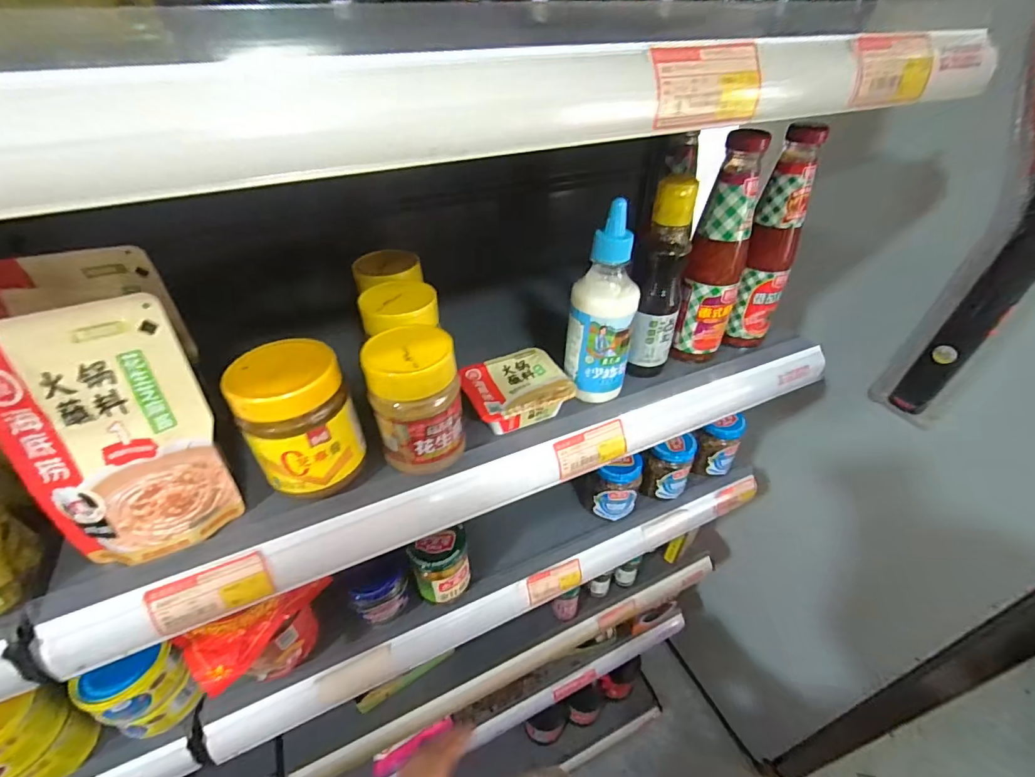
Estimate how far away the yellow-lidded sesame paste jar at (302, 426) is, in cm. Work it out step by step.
Edge pixels: (263, 344), (337, 491)
Actual span: about 12.0 cm
Span in pixels = sqrt((337 - 263)^2 + (491 - 344)^2) = 165 px
Focal length: about 450 px
Distance = focal length * actual span / span in pixels = 450 * 12.0 / 165 = 32.7 cm
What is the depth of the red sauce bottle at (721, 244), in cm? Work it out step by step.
Edge pixels: (750, 128), (691, 360)
Actual span: about 22.4 cm
Span in pixels = sqrt((750 - 691)^2 + (360 - 128)^2) = 239 px
Distance = focal length * actual span / span in pixels = 450 * 22.4 / 239 = 42.2 cm
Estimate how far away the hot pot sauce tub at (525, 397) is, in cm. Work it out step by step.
Edge pixels: (472, 407), (567, 376)
Actual span: about 9.2 cm
Span in pixels = sqrt((567 - 472)^2 + (407 - 376)^2) = 100 px
Distance = focal length * actual span / span in pixels = 450 * 9.2 / 100 = 41.4 cm
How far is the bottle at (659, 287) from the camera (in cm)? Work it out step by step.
Edge pixels: (680, 174), (644, 376)
Actual span: about 18.9 cm
Span in pixels = sqrt((680 - 644)^2 + (376 - 174)^2) = 205 px
Distance = focal length * actual span / span in pixels = 450 * 18.9 / 205 = 41.5 cm
